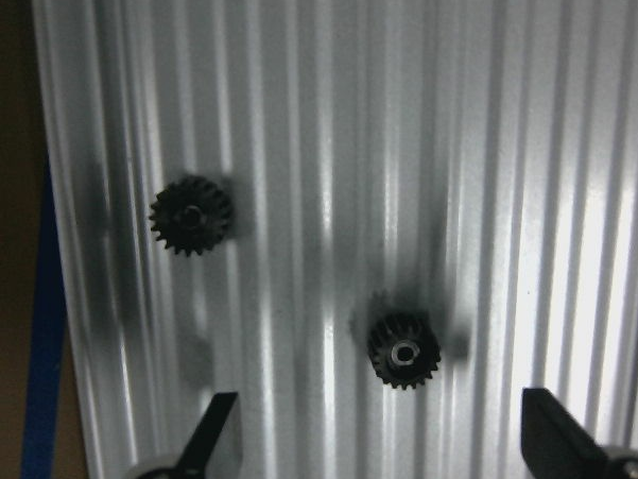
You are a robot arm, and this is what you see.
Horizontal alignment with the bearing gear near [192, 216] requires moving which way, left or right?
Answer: left
